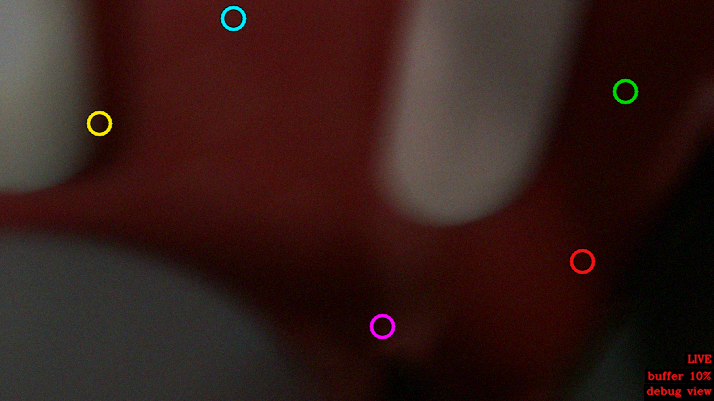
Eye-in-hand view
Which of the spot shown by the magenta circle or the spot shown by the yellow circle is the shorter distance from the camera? The spot shown by the yellow circle.
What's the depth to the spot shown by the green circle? 67 mm.
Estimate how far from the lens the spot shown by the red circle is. 76 mm.
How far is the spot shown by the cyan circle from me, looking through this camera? 66 mm.
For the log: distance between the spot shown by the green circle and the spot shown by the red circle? 25 mm.
